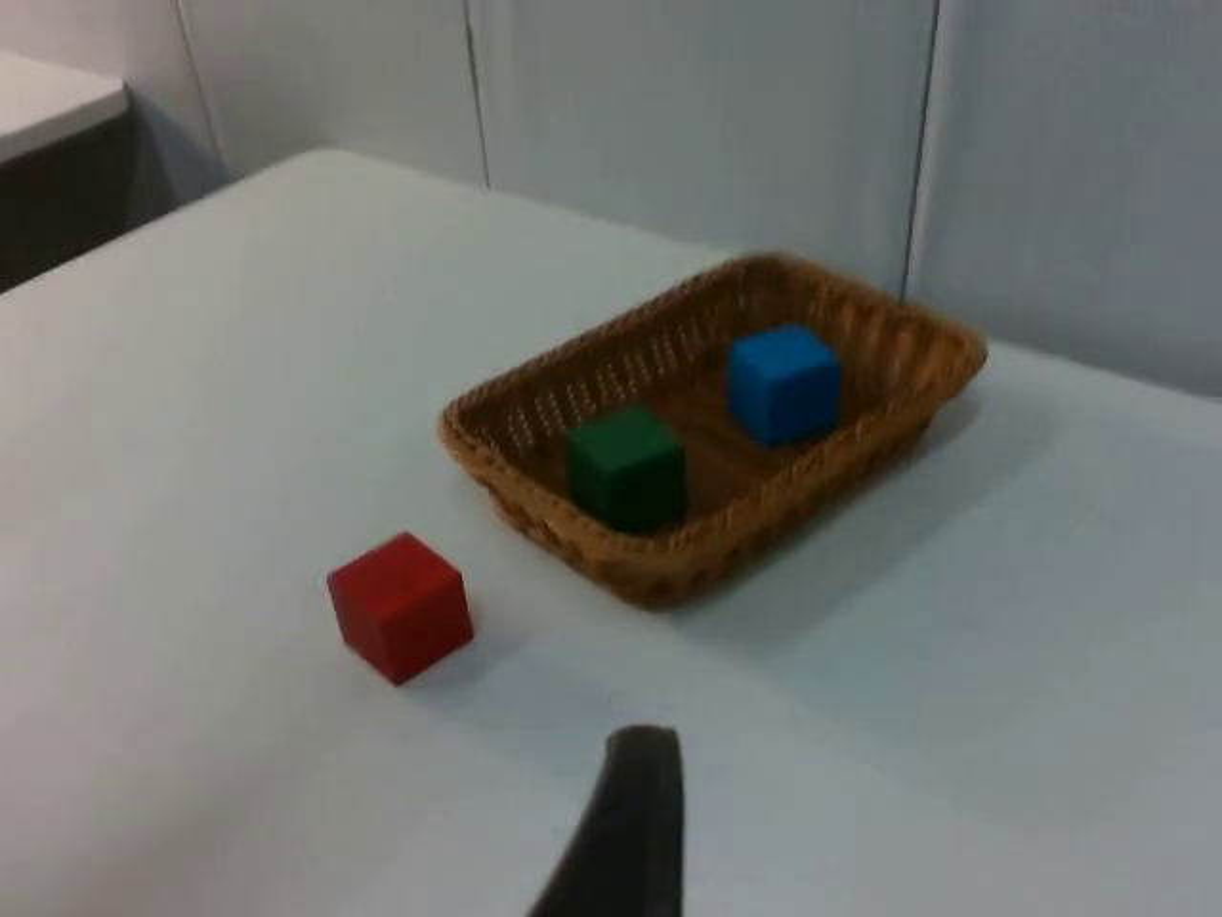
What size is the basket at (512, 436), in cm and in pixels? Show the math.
Real size ~ 28.6 cm
Edges: (516, 528), (934, 314)
Size in the image = sqrt((934 - 516)**2 + (528 - 314)**2) = 470 px
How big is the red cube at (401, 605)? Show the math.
Real size ~ 6.6 cm
Edges: (370, 550), (434, 663)
Size in the image = sqrt((434 - 370)**2 + (663 - 550)**2) = 130 px
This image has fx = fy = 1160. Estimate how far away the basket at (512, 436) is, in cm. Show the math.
Depth = focal length * real size / size in the image = 1160 * 28.6 / 470 = 70.6 cm
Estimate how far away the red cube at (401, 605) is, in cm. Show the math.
Depth = focal length * real size / size in the image = 1160 * 6.6 / 130 = 58.9 cm
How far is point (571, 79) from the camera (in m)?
0.929
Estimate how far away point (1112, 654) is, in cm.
57.0
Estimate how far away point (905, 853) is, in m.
0.490
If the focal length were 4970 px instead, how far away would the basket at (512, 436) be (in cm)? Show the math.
Depth = focal length * real size / size in the image = 4970 * 28.6 / 470 = 302.4 cm
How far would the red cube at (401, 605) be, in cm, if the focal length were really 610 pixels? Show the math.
Depth = focal length * real size / size in the image = 610 * 6.6 / 130 = 31.0 cm
